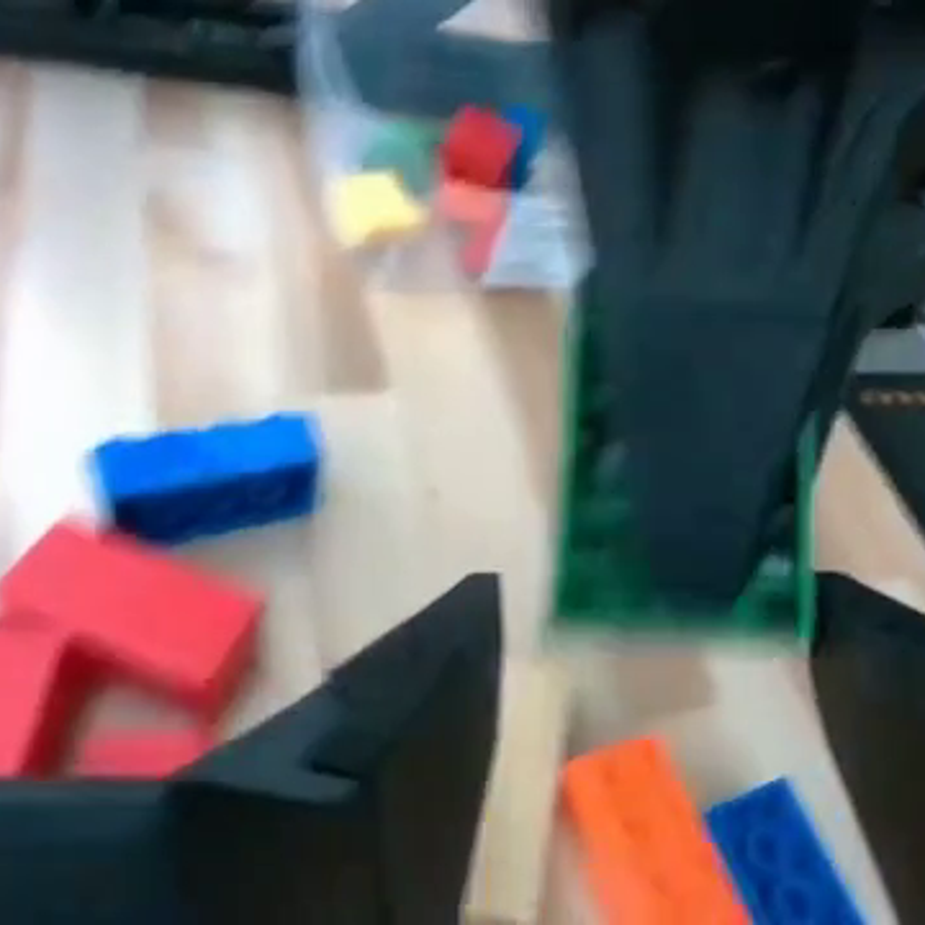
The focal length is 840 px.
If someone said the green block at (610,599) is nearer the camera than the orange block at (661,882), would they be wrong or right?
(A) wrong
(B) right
B
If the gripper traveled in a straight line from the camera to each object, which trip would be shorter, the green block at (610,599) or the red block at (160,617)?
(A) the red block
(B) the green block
B
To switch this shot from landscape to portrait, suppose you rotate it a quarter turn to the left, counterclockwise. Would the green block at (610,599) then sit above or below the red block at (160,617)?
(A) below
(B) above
B
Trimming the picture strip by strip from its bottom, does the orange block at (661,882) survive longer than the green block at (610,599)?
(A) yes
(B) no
B
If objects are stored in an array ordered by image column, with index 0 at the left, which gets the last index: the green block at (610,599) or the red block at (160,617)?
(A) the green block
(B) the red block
A
